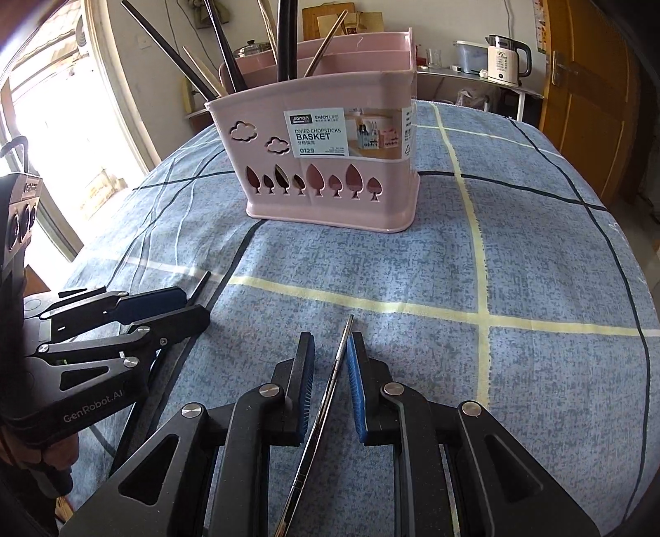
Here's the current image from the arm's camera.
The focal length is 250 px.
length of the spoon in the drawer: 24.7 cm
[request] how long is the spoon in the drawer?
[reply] the spoon in the drawer is 24.7 cm long.
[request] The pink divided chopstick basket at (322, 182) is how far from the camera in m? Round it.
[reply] 0.17 m.
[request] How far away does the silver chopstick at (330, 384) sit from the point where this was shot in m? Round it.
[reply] 0.12 m.
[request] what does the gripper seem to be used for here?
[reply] it looks like it's picking up chopsticks from the table and sorting them into the basket.
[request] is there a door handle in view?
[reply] yes, there's a handle on the door at the upper right.
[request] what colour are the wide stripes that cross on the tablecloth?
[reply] pale yellow
